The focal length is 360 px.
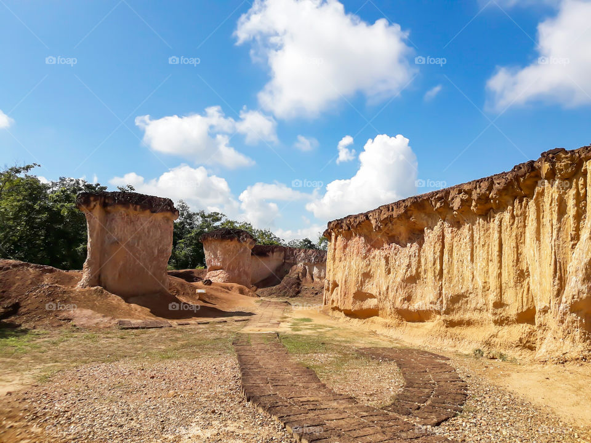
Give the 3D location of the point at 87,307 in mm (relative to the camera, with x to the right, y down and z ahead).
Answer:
(-6663, 2754, 11570)

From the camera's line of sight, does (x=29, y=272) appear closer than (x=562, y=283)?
No

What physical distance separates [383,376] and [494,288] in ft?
10.2

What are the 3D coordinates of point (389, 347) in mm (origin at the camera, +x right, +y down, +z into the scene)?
(2194, 2922, 8375)

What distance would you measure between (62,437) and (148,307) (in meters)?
10.2

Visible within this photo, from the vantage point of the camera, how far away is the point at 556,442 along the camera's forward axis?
3531 mm

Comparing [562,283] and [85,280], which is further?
[85,280]

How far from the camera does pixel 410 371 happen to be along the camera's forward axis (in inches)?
236

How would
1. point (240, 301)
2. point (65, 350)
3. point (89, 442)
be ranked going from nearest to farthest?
1. point (89, 442)
2. point (65, 350)
3. point (240, 301)

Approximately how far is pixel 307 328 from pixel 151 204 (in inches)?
317

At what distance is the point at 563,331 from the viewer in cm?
591

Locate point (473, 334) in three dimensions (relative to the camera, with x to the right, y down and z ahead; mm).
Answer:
(3753, 2379, 7598)

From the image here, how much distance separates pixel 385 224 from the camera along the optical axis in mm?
11023

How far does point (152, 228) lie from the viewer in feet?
48.3

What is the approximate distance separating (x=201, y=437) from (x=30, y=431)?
5.90ft

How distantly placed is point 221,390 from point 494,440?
3283 mm

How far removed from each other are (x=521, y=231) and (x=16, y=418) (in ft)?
27.0

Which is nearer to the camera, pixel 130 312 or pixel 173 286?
pixel 130 312

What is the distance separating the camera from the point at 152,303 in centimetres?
1377

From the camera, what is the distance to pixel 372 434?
359 cm

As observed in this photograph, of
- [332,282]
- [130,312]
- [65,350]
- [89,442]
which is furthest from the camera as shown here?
[332,282]

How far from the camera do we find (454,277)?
326 inches

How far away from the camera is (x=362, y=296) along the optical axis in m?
12.3
